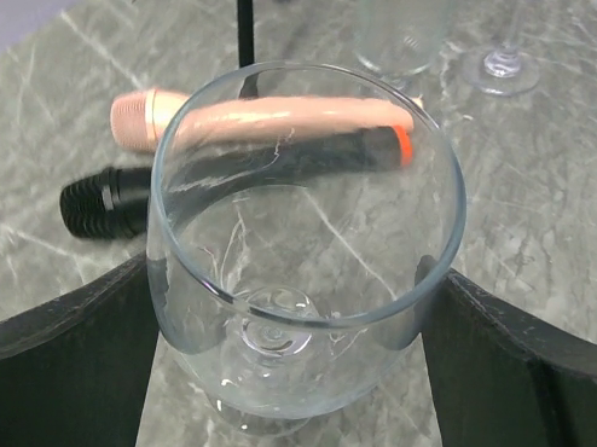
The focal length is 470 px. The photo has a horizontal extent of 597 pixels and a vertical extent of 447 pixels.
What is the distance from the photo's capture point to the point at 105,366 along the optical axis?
0.348 ft

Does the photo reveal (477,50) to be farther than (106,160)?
Yes

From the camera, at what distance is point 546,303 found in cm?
29.1

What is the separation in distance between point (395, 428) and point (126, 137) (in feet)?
0.875

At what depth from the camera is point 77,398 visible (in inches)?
3.73

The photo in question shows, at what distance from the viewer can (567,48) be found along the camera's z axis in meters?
0.422

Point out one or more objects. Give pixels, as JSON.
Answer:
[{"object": "wine glass", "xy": [303, 242]}, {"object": "clear tumbler", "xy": [406, 6]}]

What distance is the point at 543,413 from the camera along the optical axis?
0.225 feet

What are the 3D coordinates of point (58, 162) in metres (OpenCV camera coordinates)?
(-0.191, -0.049, 0.378)

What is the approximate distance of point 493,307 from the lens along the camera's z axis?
0.100m

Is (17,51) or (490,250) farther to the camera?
(17,51)

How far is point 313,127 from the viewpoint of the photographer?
150 millimetres

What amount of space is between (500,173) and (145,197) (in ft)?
0.836

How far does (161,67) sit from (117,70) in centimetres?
4.0

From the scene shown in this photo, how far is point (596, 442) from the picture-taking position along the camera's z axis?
5.7cm

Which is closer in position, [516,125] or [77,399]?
[77,399]

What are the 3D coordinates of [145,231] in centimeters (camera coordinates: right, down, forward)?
(-10.7, 0.5, 33.6)

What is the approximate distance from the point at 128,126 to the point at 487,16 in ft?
1.173
